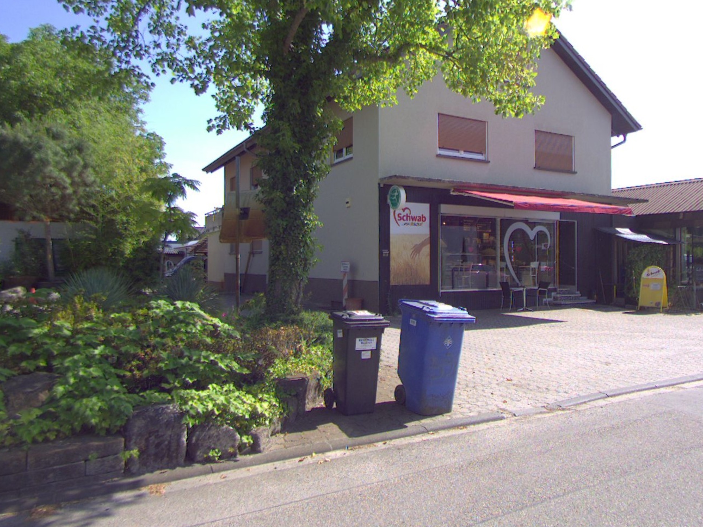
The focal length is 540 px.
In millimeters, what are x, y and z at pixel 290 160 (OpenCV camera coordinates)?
(-933, -1527, 8219)

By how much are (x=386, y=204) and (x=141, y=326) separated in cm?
1064

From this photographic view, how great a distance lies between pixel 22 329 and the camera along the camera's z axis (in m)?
4.64

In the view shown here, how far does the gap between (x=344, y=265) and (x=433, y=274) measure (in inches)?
104

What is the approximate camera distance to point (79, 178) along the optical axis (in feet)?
58.2

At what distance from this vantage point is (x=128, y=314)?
580 centimetres

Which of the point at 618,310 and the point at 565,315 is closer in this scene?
the point at 565,315

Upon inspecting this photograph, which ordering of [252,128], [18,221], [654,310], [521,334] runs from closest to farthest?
[252,128] < [521,334] < [654,310] < [18,221]

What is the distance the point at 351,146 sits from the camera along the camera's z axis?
52.5 feet

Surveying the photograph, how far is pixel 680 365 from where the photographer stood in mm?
7849

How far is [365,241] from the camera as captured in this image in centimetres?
1534

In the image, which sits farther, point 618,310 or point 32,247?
point 32,247

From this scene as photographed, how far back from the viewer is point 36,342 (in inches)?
190

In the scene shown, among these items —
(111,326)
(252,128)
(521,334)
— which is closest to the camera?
(111,326)

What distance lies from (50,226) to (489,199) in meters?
15.8

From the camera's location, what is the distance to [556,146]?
60.2 feet

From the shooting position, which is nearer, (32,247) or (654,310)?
(654,310)

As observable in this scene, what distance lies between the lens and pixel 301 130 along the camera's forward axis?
827 centimetres

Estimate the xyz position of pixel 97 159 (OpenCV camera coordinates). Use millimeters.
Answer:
(-8855, -3508, 18856)

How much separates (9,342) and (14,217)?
1483 centimetres

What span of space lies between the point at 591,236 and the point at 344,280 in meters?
9.45

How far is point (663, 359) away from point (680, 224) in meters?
12.9

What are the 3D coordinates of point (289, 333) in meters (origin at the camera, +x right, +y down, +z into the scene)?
(-0.70, 0.76, 6.10)
